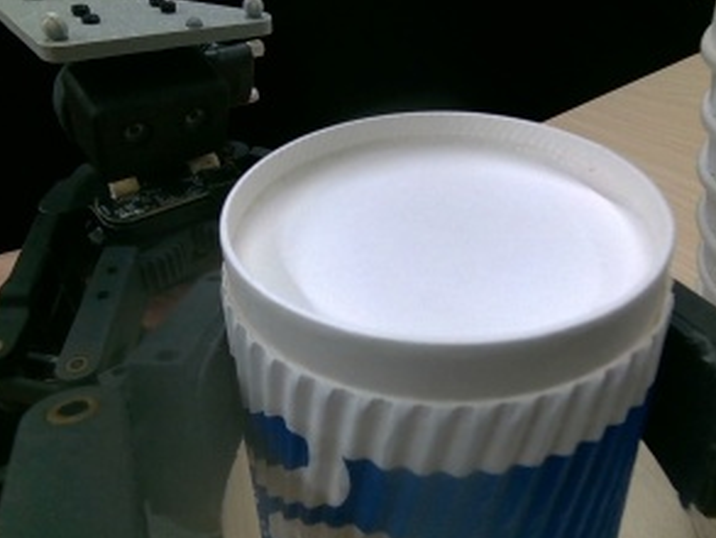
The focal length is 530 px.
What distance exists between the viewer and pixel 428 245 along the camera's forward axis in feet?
0.24

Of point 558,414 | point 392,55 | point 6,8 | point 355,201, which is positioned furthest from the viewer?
point 392,55

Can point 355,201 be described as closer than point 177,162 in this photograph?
Yes

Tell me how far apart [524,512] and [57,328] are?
0.13 m

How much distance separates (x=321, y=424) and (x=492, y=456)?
0.02 meters

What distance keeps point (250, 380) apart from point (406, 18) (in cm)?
114.5

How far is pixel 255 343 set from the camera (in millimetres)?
66

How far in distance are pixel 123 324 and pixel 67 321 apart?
0.067 ft

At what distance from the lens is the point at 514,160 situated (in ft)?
0.29

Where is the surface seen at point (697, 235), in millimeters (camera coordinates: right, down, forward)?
(218, -21, 328)

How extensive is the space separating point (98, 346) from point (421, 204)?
0.09 m

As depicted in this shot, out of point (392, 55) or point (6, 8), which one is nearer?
point (6, 8)

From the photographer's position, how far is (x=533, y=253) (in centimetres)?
7.1

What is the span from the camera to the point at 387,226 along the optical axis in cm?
7.7

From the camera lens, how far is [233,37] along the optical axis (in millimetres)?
157

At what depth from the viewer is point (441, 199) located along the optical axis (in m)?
0.08

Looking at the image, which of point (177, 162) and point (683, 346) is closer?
point (683, 346)

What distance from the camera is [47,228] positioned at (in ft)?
0.52

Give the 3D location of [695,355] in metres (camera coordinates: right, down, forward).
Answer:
(0.047, 0.012, 0.072)

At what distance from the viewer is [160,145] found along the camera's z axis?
0.549ft

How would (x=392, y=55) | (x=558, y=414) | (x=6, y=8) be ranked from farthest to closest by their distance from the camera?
(x=392, y=55) > (x=6, y=8) > (x=558, y=414)

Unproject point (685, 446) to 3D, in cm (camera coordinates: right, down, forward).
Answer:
(4.9, 2.6, 7.6)
